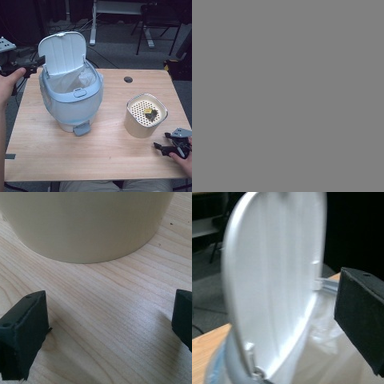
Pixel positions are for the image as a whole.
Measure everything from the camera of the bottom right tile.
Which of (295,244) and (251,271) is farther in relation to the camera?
(295,244)

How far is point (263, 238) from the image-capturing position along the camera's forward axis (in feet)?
0.504

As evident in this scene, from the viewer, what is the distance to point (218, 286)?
5.997ft

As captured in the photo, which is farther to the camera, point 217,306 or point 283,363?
point 217,306

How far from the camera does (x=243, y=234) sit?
130 mm

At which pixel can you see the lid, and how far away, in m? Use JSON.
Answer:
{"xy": [273, 269], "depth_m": 0.177}

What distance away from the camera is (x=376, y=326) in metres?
0.083

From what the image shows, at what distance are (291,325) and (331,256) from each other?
1.492 metres

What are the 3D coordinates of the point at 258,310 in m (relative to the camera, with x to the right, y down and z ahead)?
(-0.021, 0.016, 0.161)

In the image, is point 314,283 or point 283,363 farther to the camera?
point 314,283

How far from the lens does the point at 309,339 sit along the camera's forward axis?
286 mm

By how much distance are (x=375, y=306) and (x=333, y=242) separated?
5.260 ft

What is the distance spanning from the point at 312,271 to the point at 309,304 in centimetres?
3.8

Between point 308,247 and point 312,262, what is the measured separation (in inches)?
1.04

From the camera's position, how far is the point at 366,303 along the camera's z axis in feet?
0.290

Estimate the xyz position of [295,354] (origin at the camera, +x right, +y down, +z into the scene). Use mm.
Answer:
(7, 64, 225)

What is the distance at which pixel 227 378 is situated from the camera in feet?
0.568

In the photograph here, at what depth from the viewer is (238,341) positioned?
14.4 cm
